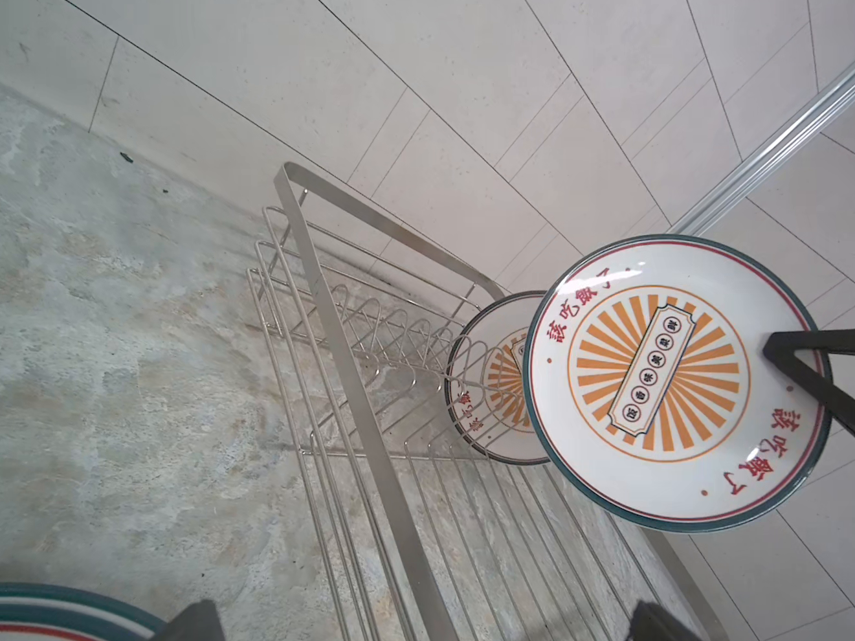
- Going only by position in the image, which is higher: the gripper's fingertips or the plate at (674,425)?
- the plate at (674,425)
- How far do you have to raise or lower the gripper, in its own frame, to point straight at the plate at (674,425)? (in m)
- 0.064 m down
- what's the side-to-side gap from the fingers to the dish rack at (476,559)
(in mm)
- 49 mm right
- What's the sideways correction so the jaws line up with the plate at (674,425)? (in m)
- 0.165 m right
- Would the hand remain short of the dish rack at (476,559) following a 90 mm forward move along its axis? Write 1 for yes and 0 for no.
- 1
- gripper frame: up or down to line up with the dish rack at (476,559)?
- down
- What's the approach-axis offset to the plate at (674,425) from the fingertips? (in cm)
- 17.3 cm
